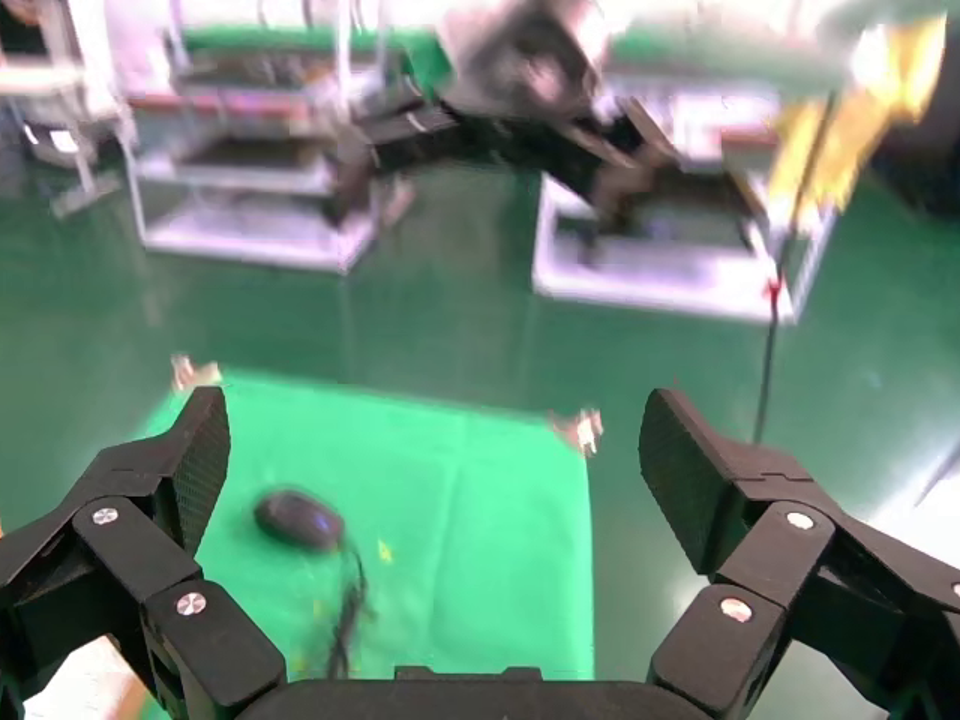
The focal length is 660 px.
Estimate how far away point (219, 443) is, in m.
0.152
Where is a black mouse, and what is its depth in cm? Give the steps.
Location: (293, 516)
Opposite edges: (259, 502), (343, 539)
Size in the image = √((343 - 259)² + (539 - 502)²) = 92 px
Real size ≈ 9.6 cm
Distance from the camera = focal length · real size / size in the image = 660 · 9.6 / 92 = 68.9 cm
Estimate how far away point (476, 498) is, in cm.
74.4
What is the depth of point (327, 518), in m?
0.684
